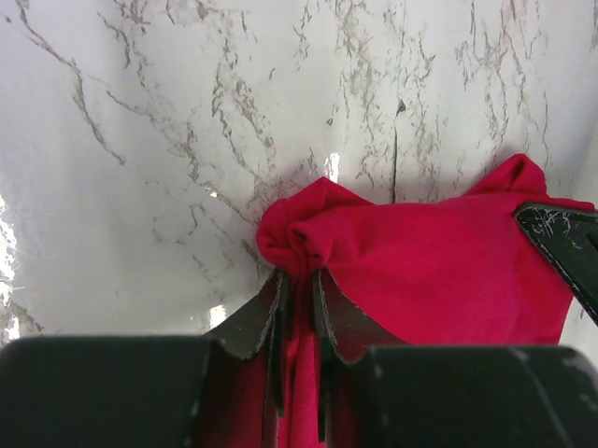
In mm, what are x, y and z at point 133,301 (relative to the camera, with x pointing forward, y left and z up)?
(126, 59, -26)

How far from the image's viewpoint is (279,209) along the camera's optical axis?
0.453ft

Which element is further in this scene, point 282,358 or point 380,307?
point 380,307

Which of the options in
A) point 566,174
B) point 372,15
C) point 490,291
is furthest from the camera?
point 566,174

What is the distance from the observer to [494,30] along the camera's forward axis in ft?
0.564

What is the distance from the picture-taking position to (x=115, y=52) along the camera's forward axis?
0.103 m

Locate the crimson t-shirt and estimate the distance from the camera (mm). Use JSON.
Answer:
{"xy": [420, 271], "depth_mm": 167}

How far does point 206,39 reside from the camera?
11.3 centimetres

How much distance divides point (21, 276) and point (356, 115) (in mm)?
128

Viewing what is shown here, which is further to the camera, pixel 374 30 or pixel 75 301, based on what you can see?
pixel 374 30

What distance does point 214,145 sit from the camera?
12.4 cm

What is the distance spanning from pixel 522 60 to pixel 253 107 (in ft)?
0.496

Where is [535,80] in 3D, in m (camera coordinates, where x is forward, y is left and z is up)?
(0.198, -0.126, 0.079)

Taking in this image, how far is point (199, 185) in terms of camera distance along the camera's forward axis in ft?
0.412

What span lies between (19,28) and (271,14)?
0.071 metres

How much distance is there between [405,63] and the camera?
153 mm

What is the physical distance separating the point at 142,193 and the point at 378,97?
99mm

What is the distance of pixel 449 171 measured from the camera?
0.185 metres
